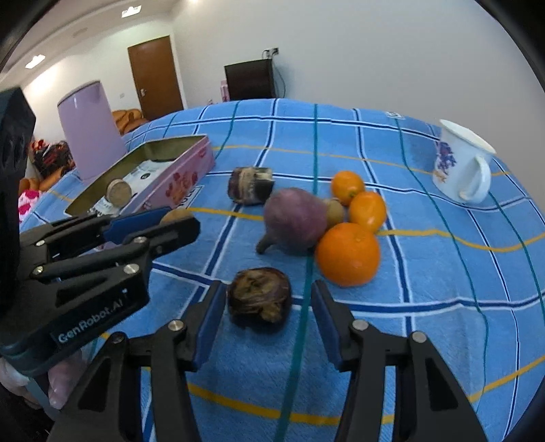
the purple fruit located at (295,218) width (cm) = 4.5
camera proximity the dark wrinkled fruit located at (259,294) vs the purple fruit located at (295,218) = dark wrinkled fruit
